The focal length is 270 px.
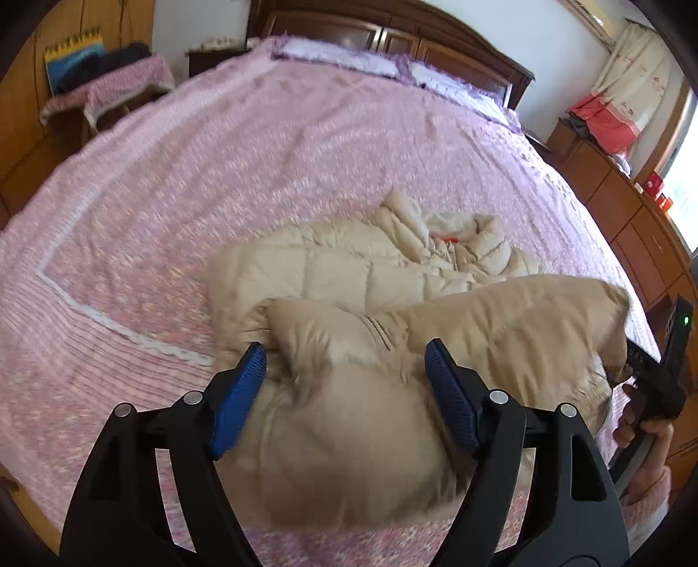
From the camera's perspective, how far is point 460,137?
0.65m

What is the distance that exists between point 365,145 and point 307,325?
16.14 inches

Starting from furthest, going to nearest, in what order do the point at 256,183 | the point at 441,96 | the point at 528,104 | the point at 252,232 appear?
the point at 528,104 → the point at 441,96 → the point at 256,183 → the point at 252,232

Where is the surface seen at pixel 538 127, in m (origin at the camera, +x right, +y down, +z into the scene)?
(1.639, -1.297, 1.539)

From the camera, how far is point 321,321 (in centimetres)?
13.3

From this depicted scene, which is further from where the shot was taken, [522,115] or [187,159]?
[522,115]

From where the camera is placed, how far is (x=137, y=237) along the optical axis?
0.708 ft

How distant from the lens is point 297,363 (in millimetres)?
121

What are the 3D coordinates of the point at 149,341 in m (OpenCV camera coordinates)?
(-0.155, 0.049, 0.165)

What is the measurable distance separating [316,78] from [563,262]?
0.92 meters

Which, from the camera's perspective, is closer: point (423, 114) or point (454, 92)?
point (423, 114)

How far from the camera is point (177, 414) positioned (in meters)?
0.06

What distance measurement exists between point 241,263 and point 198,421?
125mm

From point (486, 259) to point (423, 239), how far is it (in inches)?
3.03

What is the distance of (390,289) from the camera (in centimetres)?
19.0

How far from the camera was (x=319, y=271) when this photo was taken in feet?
0.60

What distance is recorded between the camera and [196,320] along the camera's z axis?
0.19 metres
